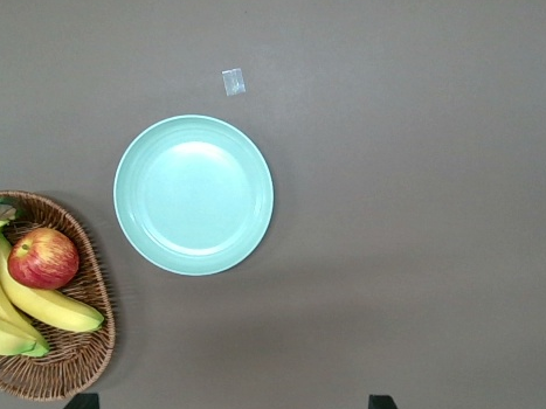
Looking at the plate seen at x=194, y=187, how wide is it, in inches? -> 7.7 in
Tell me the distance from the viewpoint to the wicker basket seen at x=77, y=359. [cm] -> 60.6 cm
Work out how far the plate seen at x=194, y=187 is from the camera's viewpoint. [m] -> 0.574 m
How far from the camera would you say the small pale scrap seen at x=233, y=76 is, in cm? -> 55.9 cm
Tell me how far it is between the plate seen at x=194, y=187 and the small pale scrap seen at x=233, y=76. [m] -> 0.146 m
